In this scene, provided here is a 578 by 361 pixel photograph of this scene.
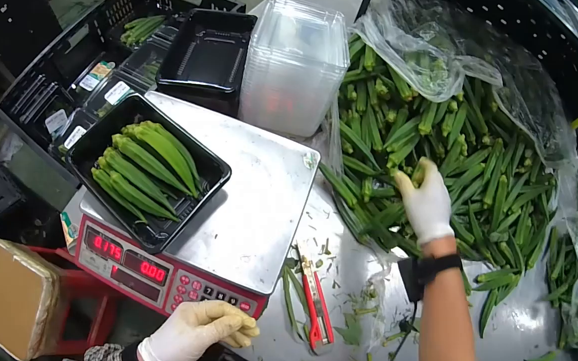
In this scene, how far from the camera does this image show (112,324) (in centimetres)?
97.9

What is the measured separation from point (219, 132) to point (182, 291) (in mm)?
235

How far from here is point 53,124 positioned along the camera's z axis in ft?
1.890

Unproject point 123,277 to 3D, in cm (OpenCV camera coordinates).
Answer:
(-24.2, 14.4, 38.9)

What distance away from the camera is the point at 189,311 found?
0.288 metres

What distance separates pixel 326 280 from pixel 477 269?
1.133ft

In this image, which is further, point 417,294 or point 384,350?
point 384,350

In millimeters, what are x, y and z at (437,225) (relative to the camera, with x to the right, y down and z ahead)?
(197, 58, 369)

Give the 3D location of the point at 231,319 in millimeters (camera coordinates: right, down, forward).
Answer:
(-57, 142, 287)

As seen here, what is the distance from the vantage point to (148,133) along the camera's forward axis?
1.188 ft

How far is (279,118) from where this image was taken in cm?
55.0

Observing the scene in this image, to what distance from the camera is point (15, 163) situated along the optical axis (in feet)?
3.890

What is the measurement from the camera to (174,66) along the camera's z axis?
1.647ft

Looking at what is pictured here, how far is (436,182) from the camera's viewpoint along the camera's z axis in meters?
0.401

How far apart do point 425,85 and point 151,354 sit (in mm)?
522

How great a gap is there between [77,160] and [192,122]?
18.5 centimetres

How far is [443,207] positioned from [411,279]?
4.43 inches

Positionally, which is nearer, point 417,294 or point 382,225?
point 417,294

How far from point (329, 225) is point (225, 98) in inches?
10.95

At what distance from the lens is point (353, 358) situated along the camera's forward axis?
443mm
